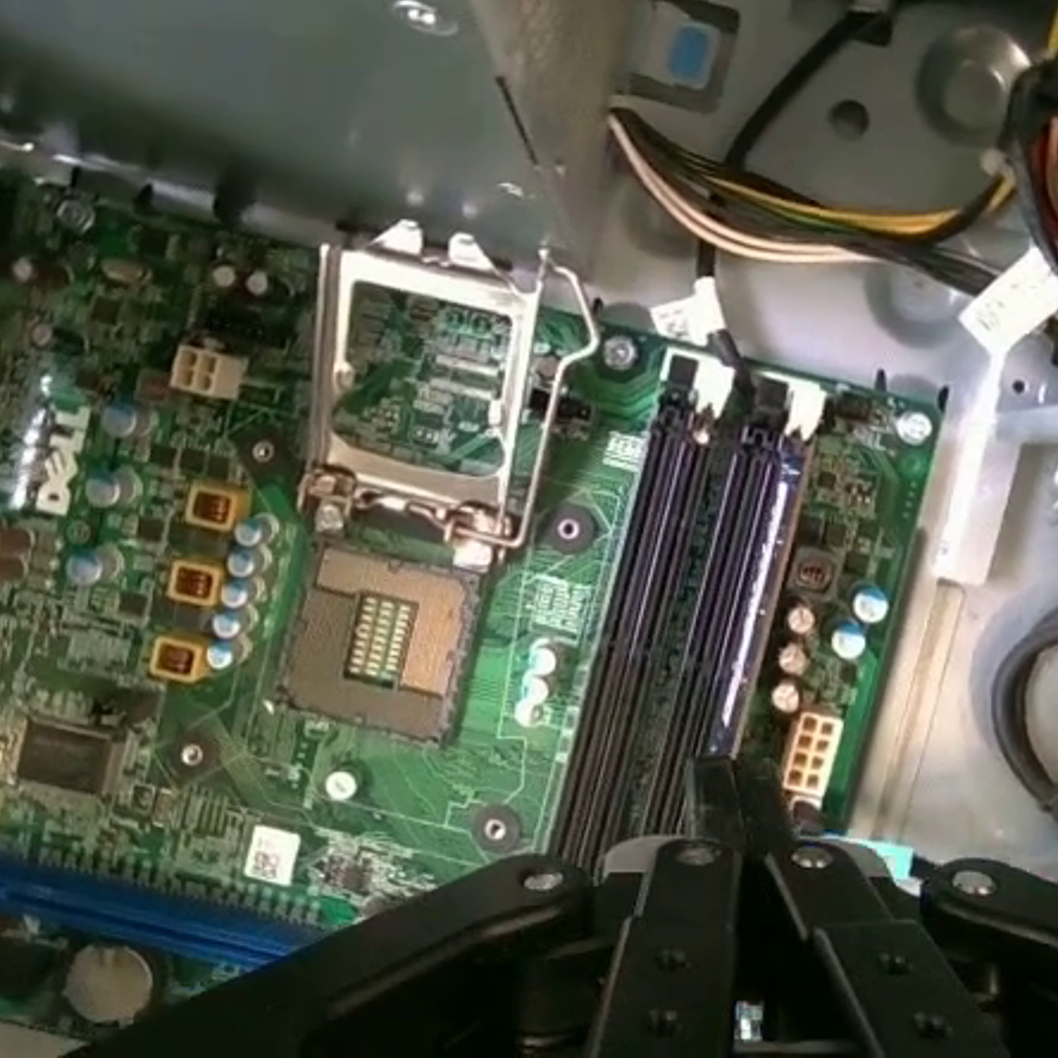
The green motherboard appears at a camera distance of 9 inches.
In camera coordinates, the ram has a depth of 8 inches.
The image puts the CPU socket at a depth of 9 inches.
